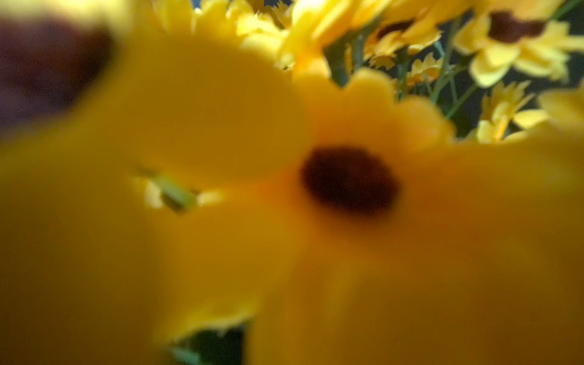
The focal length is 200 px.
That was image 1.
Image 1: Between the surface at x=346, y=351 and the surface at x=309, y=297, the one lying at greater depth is the surface at x=309, y=297.
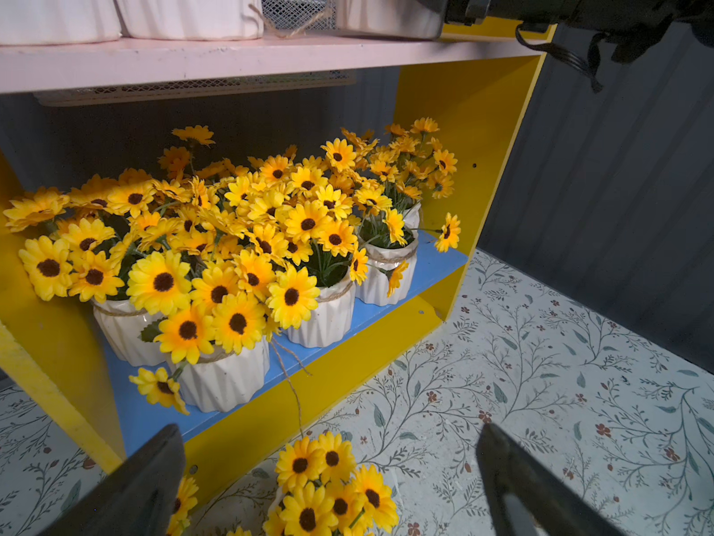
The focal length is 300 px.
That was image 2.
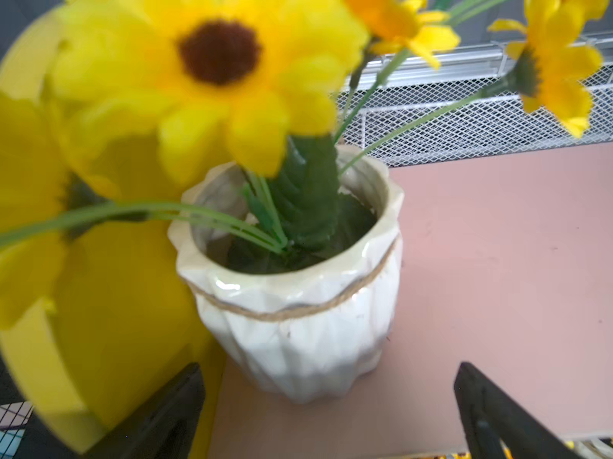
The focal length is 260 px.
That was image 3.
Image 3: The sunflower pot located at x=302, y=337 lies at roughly 3.2 in from the camera.
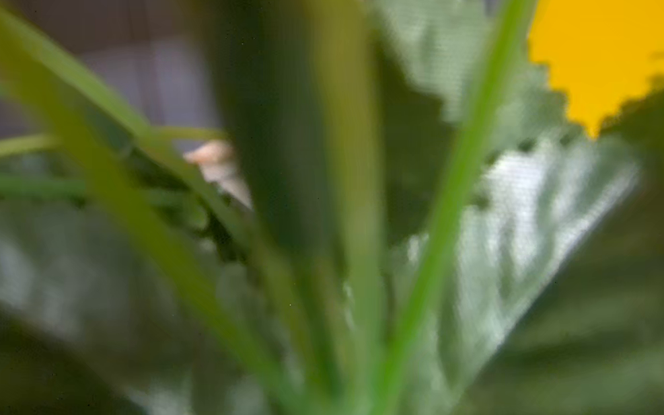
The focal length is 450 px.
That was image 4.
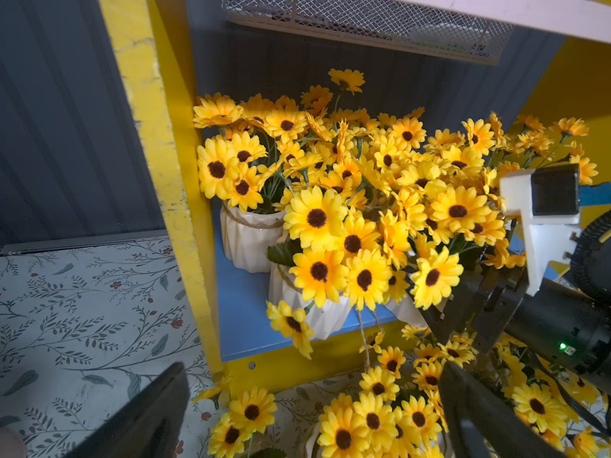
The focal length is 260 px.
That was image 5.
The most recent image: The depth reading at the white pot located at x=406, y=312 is 10.9 in.
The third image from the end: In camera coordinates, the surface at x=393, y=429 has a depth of 4.2 in.
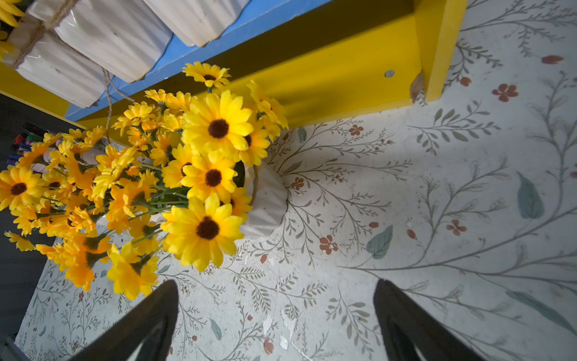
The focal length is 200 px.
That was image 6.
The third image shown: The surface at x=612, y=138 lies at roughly 9.8 in from the camera.
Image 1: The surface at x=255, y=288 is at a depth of 2.7 in.
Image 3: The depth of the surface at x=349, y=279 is 3.0 in.
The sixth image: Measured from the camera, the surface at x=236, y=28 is 6.3 in away.
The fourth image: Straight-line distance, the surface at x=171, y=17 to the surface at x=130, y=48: 1.1 in.
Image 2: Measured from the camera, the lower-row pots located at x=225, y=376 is 9.5 in away.
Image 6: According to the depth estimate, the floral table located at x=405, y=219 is 7.5 in from the camera.
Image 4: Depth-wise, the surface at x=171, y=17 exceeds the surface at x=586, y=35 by 2.2 in.
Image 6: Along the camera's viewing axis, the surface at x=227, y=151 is 4.4 in out.
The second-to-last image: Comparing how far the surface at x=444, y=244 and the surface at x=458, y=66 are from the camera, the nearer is the surface at x=444, y=244.
